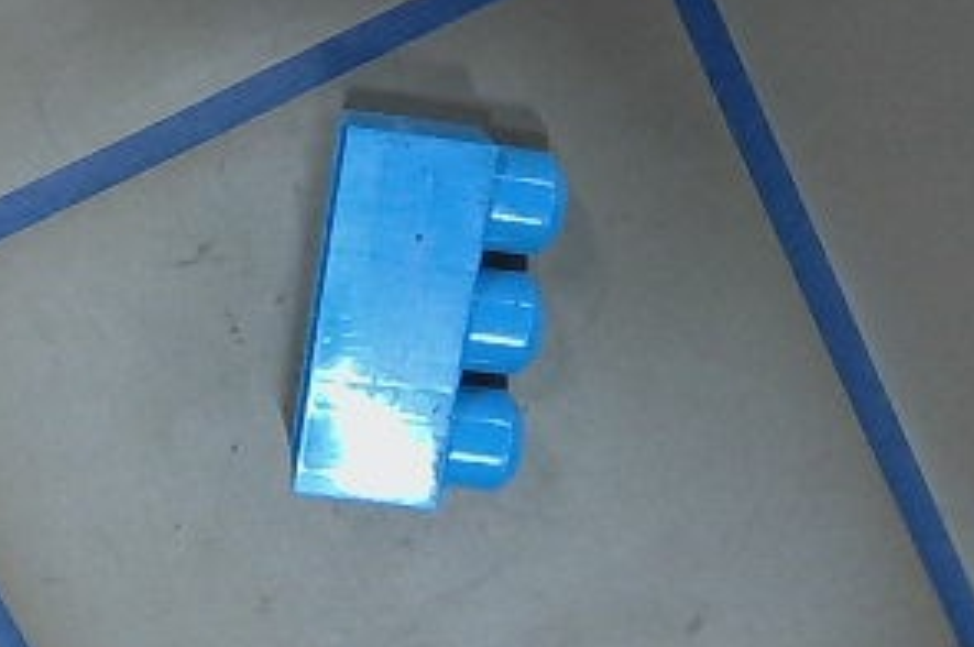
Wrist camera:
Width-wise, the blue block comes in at 5.8cm.
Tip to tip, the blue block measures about 9.5cm.
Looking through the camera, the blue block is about 37.1cm away.
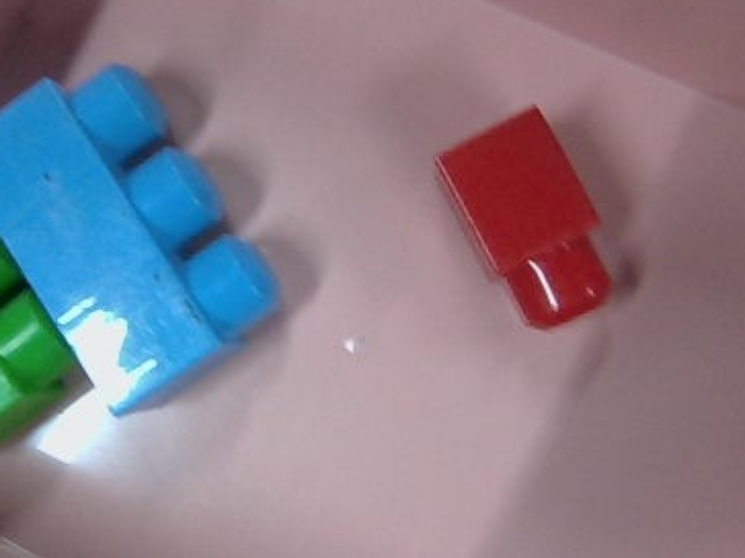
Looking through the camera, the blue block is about 27.6cm away.
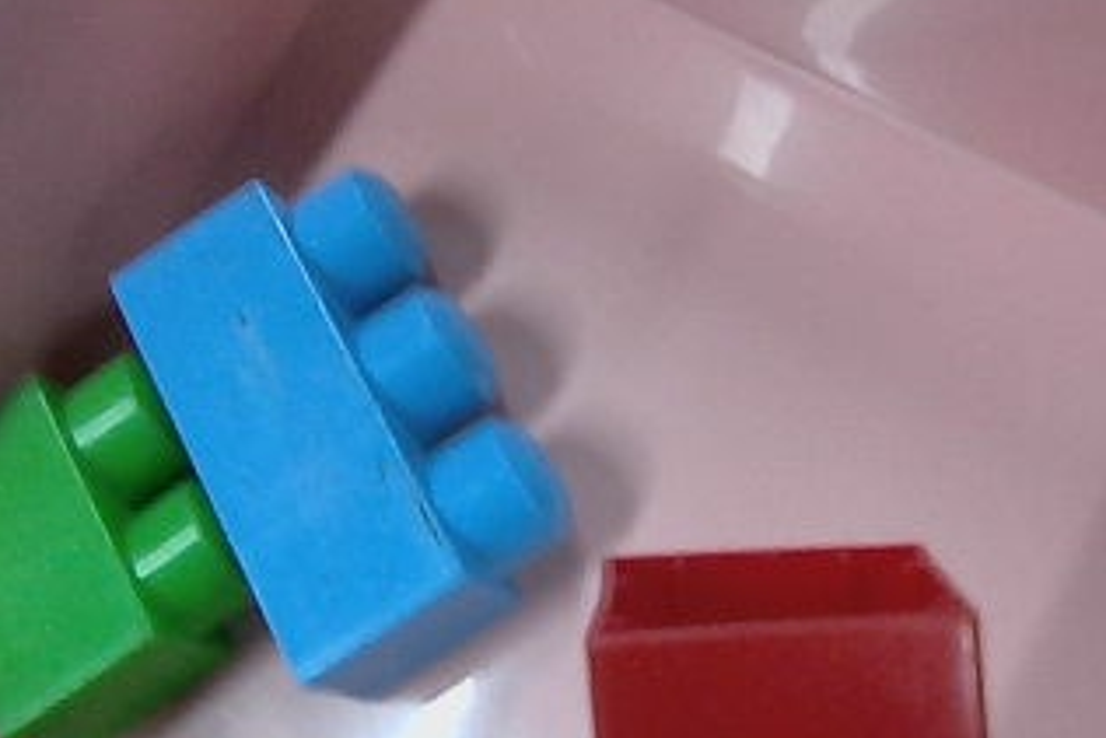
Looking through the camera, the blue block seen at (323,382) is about 31.8cm away.
